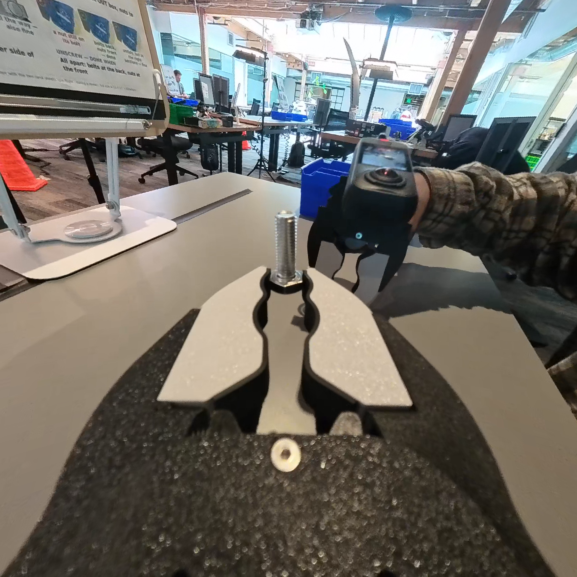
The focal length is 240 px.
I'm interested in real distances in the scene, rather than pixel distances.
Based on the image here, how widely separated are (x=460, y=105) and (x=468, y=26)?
3443 millimetres

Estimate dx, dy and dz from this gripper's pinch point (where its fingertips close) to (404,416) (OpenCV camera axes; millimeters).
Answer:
(30, 42, -83)

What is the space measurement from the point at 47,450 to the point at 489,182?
1.541 ft

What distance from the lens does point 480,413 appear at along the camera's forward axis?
225 mm

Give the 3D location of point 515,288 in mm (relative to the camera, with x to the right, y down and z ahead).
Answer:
(1848, 1, 1973)

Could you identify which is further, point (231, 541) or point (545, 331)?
point (545, 331)

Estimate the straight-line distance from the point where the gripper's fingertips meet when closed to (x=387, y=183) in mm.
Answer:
80

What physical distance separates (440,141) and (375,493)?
2.08 m

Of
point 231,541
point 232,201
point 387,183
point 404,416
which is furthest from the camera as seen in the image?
point 232,201

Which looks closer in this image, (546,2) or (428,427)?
(428,427)

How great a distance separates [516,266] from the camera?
350 mm

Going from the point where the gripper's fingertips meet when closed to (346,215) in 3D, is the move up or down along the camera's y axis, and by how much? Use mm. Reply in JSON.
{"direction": "up", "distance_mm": 38}

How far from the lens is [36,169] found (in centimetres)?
270.5

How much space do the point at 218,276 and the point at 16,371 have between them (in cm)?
21.2

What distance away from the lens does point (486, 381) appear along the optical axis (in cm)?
25.5

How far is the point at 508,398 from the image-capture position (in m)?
0.24

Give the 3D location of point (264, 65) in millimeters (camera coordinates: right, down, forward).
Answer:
(-240, -2265, 2461)

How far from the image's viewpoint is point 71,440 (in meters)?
0.17

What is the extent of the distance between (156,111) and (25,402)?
16.51 inches

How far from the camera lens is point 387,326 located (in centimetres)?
8.9

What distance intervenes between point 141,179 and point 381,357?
343.2 centimetres

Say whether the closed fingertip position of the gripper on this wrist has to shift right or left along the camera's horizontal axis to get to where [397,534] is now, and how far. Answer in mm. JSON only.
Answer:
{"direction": "right", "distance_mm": 19}

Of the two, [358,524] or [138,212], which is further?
[138,212]

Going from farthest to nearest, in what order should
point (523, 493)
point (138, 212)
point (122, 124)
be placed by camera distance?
point (138, 212), point (122, 124), point (523, 493)

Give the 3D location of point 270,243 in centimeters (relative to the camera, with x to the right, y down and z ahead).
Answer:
(-3.3, -8.4, 44.8)

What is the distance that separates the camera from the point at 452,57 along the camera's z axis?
4781mm

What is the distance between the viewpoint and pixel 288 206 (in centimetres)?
62.8
